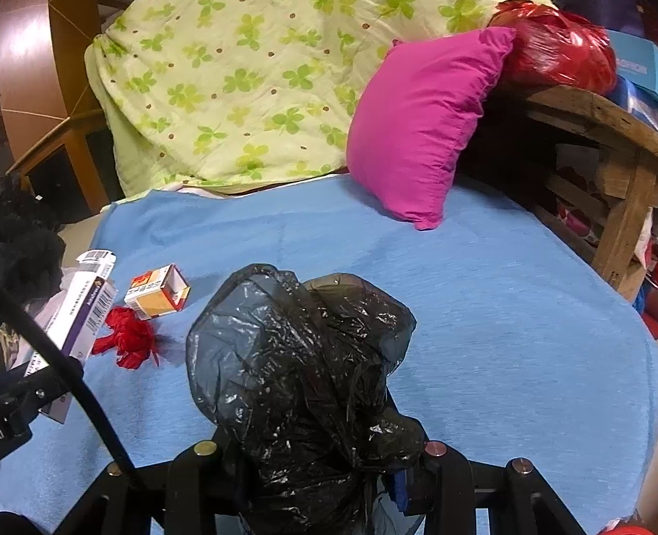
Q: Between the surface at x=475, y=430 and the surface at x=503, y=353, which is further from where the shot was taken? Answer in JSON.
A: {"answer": "surface at x=503, y=353"}
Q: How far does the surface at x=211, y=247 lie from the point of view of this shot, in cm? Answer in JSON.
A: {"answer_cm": 50.3}
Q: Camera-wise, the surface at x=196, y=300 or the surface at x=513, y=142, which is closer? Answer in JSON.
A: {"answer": "surface at x=196, y=300"}
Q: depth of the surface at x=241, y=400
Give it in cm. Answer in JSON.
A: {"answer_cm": 8.1}
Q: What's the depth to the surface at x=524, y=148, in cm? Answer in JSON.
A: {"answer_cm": 69.4}
